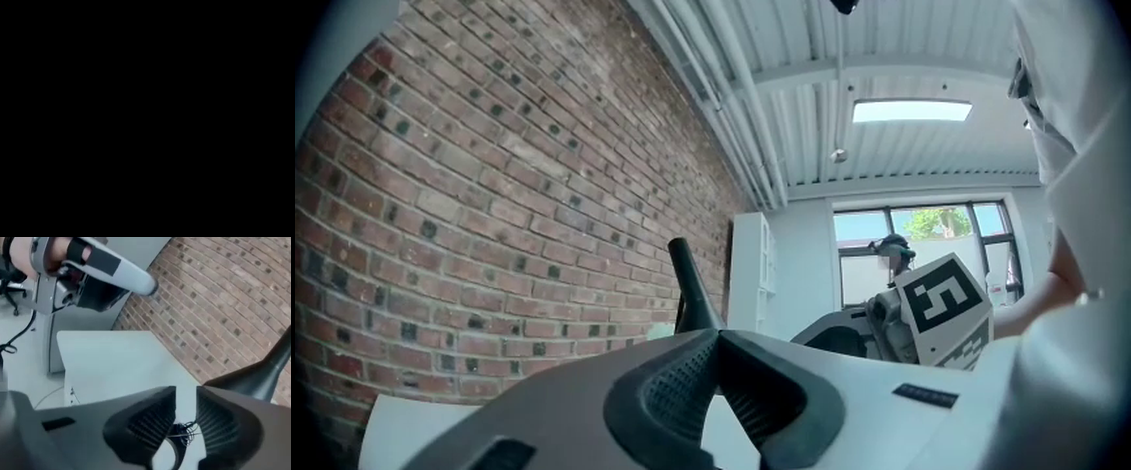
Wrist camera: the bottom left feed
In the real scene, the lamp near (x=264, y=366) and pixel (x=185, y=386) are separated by 51 centimeters, point to point.
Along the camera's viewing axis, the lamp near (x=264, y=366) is 14 centimeters out.
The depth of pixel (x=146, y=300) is 86 centimeters.
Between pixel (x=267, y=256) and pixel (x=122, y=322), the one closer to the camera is pixel (x=267, y=256).
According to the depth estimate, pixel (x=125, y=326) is 106 centimeters from the camera.
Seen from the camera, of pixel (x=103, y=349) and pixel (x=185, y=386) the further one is pixel (x=185, y=386).
